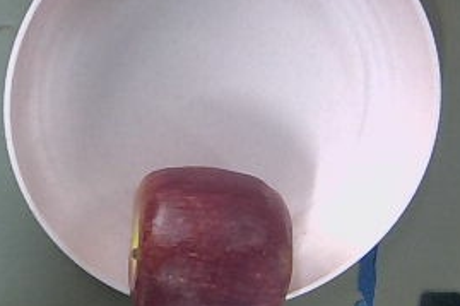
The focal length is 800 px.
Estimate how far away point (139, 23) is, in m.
0.376
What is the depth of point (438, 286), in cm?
41.7
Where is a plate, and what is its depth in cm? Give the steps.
Pixel: (236, 57)
Edge pixels: (6, 86), (440, 95)
Apparent size = √((440 - 6)² + (95 - 86)²) = 434 px
Actual size ≈ 19.6 cm
Distance from the camera = focal length · actual size / apparent size = 800 · 19.6 / 434 = 36.1 cm
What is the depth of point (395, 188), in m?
0.377
